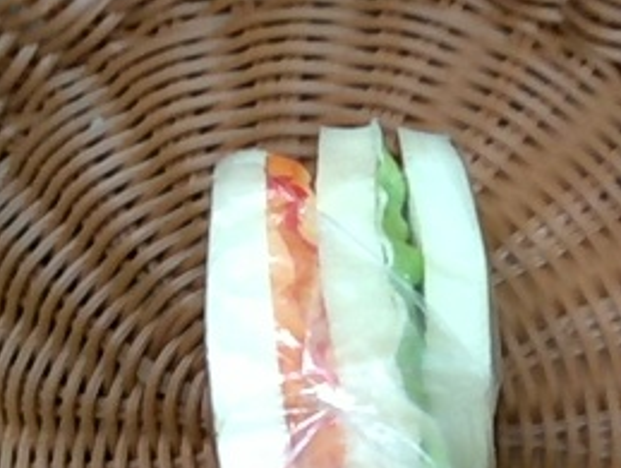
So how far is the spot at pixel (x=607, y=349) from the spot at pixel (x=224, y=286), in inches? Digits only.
3.6
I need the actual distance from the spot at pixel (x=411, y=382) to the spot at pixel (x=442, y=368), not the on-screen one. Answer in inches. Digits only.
0.3
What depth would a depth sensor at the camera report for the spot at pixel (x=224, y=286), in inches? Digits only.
6.3
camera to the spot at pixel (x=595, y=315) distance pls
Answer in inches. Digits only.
8.0
